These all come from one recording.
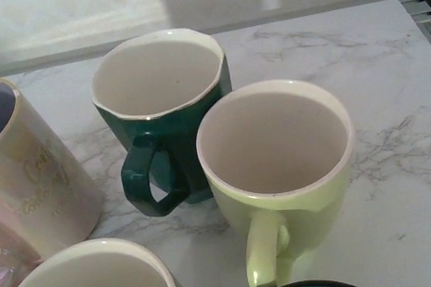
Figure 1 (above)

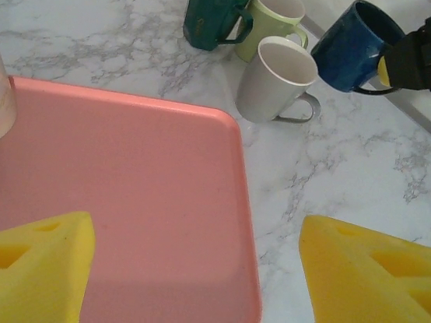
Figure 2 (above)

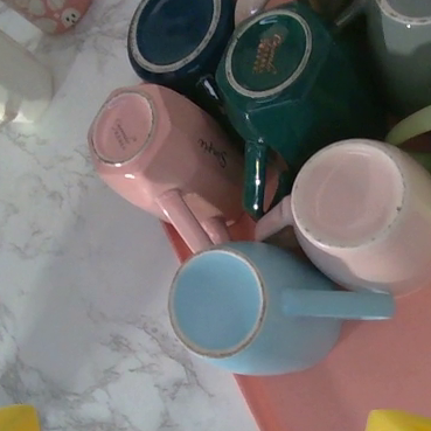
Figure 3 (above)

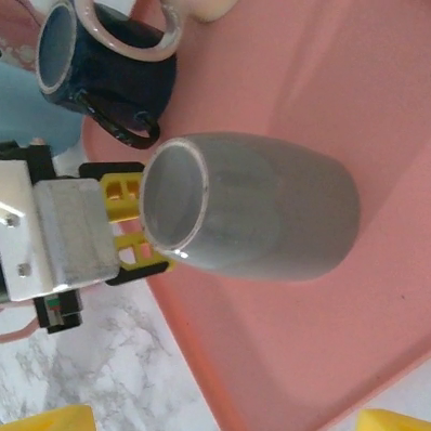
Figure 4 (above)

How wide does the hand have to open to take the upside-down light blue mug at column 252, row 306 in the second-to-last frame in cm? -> 6.6
